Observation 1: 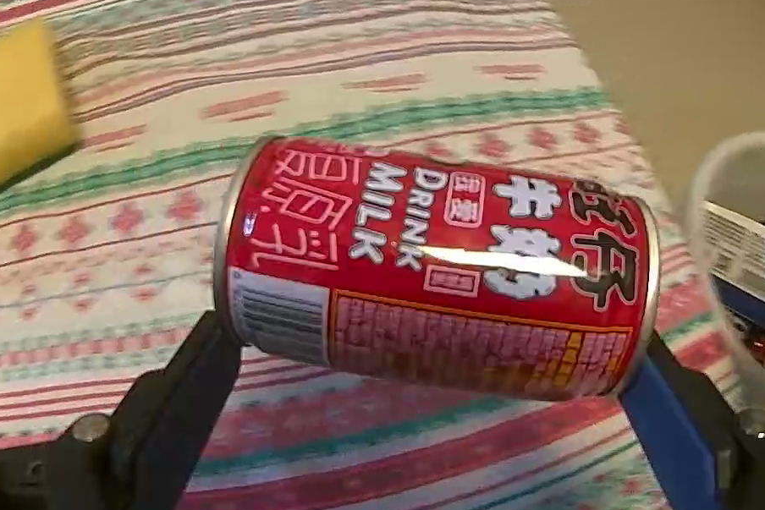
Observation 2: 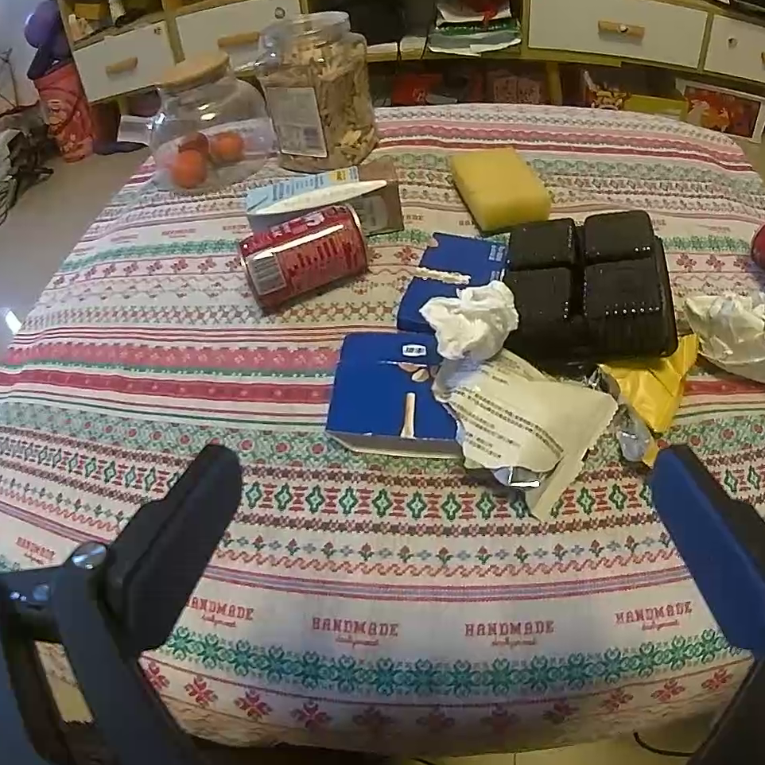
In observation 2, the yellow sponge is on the right.
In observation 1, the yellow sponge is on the left.
